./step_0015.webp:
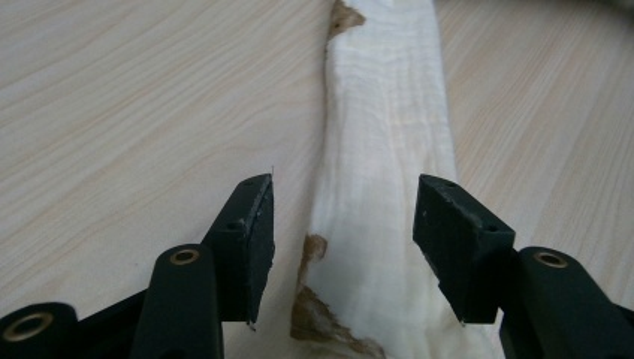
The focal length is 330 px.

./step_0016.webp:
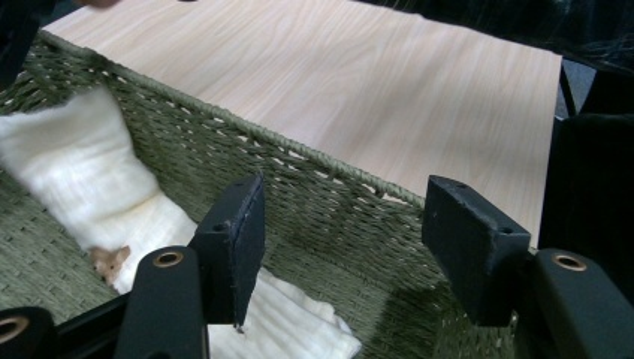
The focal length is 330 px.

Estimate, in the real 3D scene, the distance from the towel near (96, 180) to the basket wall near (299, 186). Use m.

Just about 0.139m.

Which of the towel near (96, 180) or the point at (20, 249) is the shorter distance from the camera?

The towel near (96, 180) is nearer the lens.

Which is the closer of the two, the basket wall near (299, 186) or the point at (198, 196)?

Should be the basket wall near (299, 186).

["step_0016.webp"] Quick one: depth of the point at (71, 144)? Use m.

Roughly 0.212m.

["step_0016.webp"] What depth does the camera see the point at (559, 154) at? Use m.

0.439m or so.

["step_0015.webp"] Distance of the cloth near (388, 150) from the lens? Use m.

About 0.179m from the camera.

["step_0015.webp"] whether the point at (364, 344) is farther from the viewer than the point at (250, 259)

Yes.

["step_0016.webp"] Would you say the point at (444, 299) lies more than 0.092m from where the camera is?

Yes.

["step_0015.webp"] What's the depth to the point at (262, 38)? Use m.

That's 0.209m.

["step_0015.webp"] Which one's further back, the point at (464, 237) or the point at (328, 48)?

Looks like the point at (328, 48).

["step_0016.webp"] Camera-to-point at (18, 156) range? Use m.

Depth: 0.200m.

